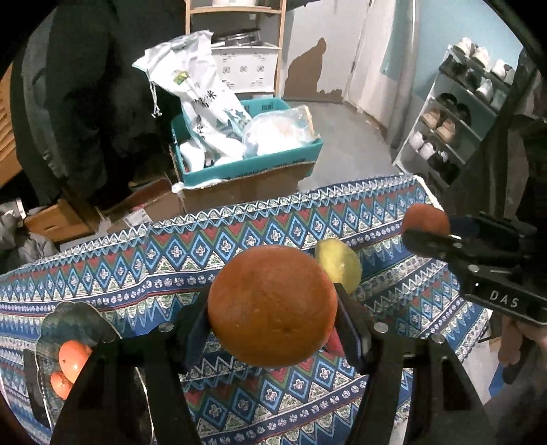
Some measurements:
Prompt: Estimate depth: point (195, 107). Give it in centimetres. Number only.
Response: 37.4

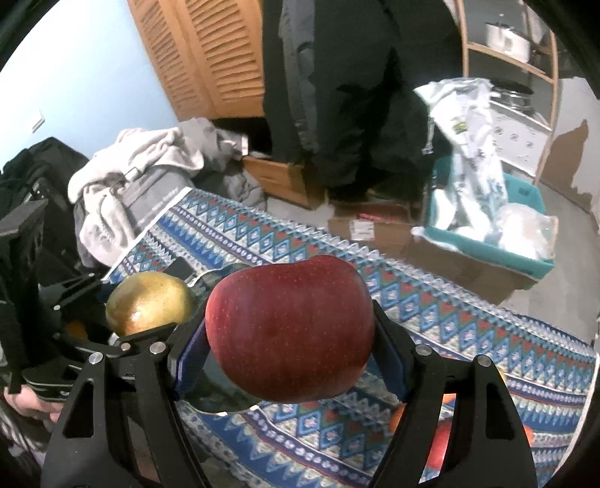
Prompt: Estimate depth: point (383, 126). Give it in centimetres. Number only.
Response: 49.7

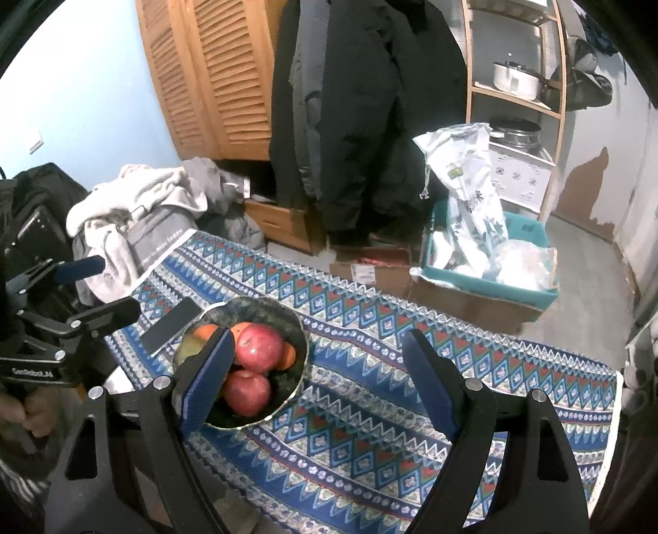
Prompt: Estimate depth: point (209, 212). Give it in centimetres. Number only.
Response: 89.0

